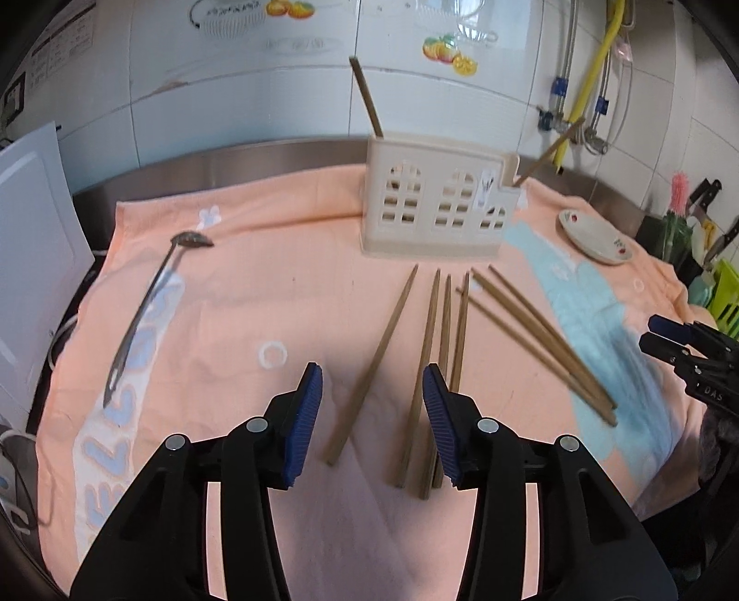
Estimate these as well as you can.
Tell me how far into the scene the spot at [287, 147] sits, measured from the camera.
Approximately 335 millimetres
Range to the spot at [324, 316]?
Approximately 263 millimetres
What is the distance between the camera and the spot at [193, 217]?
Approximately 342 millimetres
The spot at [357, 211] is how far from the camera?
Approximately 399 millimetres
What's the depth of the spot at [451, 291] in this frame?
Approximately 307 millimetres
